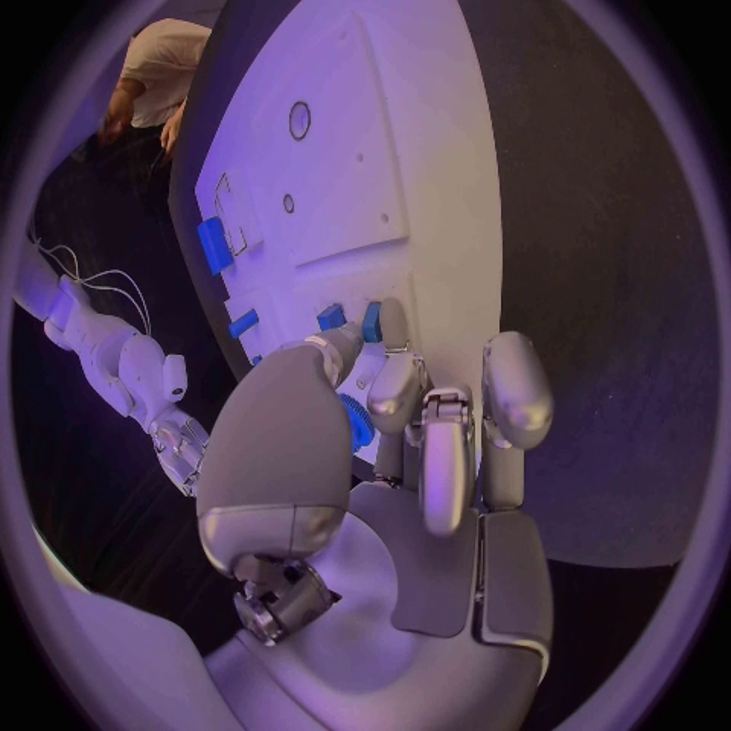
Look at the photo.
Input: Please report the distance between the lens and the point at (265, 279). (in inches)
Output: about 8.2 in
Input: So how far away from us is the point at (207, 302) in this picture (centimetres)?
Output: about 43.9 cm
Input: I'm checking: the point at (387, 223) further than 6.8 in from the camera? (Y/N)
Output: N
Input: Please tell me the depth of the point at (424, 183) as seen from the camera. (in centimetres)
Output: about 8.5 cm
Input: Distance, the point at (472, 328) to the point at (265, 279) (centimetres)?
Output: about 21.0 cm
